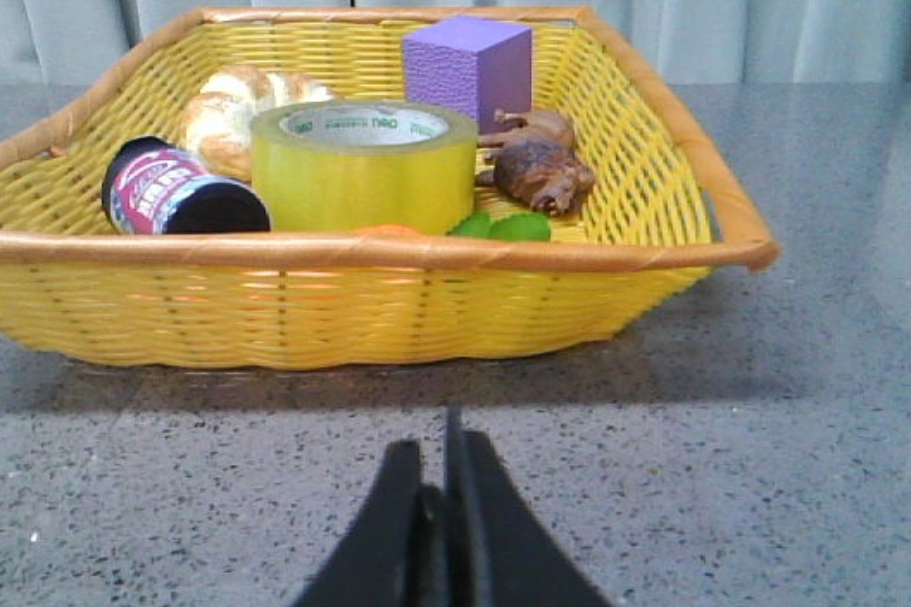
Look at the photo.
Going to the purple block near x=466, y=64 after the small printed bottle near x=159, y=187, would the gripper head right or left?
Right.
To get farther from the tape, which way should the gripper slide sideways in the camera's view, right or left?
Right.
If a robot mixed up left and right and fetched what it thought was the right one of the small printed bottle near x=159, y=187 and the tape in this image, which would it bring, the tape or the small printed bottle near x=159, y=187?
The small printed bottle.
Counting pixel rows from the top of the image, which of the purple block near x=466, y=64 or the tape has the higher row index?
The tape.
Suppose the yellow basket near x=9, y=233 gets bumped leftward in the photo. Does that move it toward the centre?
No.
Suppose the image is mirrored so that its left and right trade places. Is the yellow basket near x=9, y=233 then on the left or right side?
Right.
